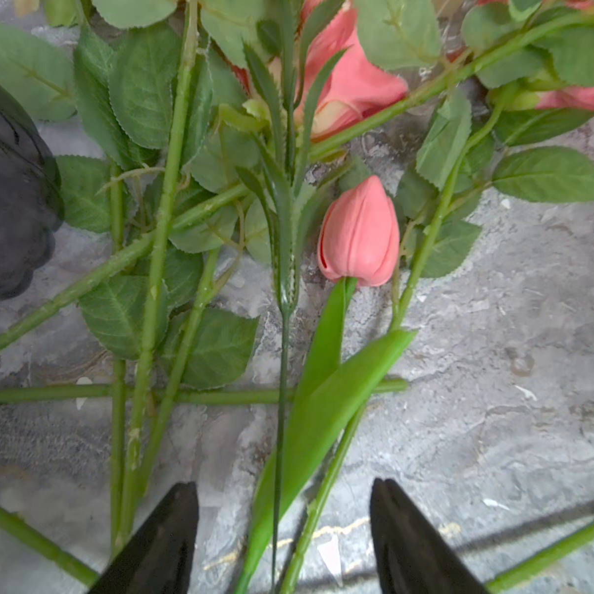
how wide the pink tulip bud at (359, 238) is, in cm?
3.3 cm or so.
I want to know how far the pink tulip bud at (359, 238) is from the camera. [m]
The depth is 0.136 m.
